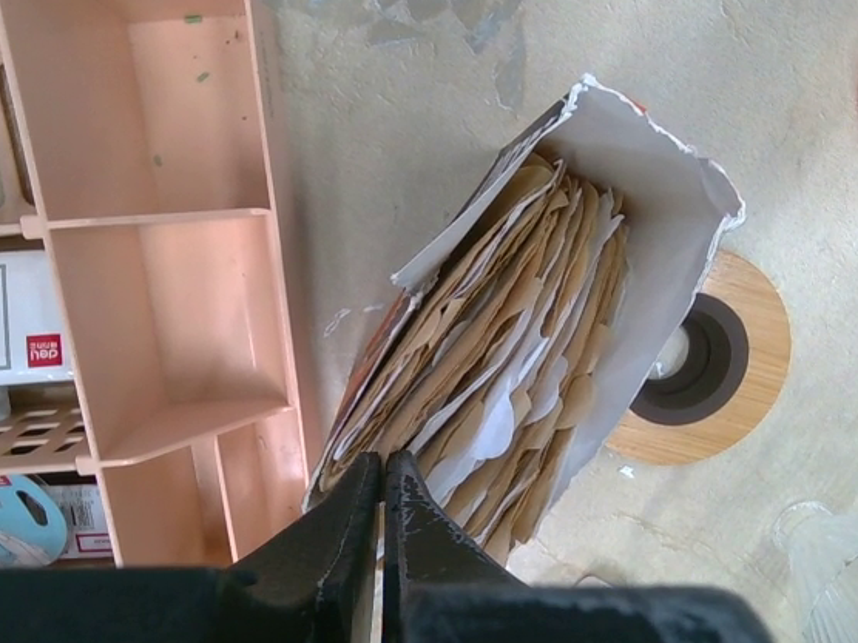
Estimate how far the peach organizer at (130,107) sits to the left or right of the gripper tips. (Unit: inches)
left: 4.3
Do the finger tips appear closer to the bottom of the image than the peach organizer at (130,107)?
yes
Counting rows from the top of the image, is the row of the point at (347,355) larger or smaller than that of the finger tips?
smaller
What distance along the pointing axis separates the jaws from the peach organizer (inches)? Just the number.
6.4
